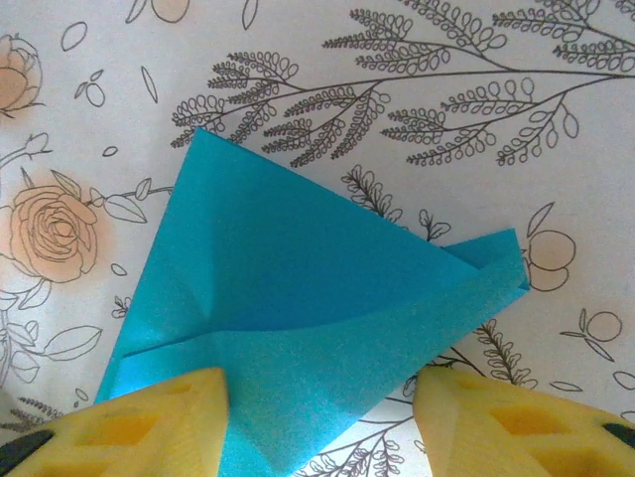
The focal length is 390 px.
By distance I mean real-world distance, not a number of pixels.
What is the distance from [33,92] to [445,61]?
9.8 centimetres

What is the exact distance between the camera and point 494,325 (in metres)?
0.09

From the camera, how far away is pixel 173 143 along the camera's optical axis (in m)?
0.09

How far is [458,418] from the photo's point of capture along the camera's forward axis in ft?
0.23

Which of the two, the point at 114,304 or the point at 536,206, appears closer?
the point at 536,206

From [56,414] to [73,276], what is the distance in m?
0.04

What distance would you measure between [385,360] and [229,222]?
48 mm

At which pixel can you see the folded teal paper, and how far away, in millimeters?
(298, 329), 90 millimeters

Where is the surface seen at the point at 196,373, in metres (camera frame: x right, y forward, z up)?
(-0.028, 0.086, -0.030)

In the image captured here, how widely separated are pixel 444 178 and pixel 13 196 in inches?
4.29

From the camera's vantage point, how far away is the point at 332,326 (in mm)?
88

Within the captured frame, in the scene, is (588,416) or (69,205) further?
(69,205)

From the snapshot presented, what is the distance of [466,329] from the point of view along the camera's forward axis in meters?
0.09

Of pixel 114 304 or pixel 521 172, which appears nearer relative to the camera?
pixel 521 172

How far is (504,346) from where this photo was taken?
0.09m

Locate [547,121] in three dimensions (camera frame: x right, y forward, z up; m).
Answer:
(0.046, 0.077, 0.023)

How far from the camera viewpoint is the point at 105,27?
89 mm

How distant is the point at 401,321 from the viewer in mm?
86
